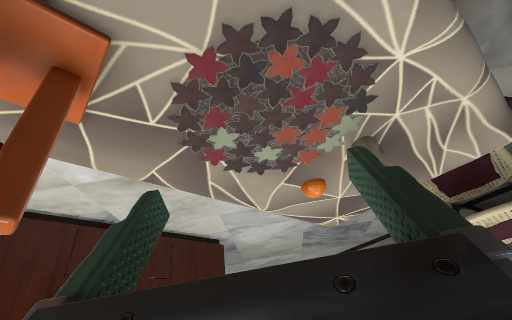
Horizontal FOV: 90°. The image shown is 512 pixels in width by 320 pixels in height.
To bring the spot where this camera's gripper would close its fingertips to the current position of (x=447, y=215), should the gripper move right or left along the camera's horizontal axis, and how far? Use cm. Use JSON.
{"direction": "right", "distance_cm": 6.2}

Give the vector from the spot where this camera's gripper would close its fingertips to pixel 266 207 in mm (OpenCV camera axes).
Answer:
(32, 123, 588)

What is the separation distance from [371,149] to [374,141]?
27 millimetres

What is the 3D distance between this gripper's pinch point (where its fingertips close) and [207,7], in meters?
0.260

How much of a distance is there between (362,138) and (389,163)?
0.077 meters

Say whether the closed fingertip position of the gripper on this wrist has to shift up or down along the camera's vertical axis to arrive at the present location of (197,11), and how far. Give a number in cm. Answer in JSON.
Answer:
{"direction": "up", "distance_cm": 19.5}

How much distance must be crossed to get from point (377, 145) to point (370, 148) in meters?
0.020

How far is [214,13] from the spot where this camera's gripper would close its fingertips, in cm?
26.0

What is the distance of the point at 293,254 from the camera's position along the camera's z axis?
2.684m

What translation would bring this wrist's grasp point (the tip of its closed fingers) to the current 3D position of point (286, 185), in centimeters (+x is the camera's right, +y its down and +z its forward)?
(8.2, 5.3, 52.2)

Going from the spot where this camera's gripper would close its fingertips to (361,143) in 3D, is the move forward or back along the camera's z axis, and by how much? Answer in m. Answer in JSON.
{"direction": "forward", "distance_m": 0.389}

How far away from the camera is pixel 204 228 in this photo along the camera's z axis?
6.138 ft

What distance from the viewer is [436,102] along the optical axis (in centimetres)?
49.3

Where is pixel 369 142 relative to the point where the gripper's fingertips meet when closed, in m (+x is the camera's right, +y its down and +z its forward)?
(0.239, -0.051, 0.383)

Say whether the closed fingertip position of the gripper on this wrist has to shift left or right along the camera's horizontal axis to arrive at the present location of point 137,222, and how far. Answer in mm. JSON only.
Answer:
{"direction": "left", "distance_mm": 56}

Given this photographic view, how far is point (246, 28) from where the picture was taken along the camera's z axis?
1.095 feet

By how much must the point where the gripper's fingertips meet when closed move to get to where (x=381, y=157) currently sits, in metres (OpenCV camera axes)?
(0.251, -0.019, 0.356)

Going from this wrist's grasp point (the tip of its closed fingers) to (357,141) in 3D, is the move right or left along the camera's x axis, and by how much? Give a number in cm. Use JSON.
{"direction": "right", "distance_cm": 21.9}

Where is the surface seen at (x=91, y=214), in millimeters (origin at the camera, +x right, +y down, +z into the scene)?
(-968, 321, 1507)

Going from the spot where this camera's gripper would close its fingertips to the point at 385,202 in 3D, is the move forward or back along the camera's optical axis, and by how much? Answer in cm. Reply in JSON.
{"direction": "back", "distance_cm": 5.1}
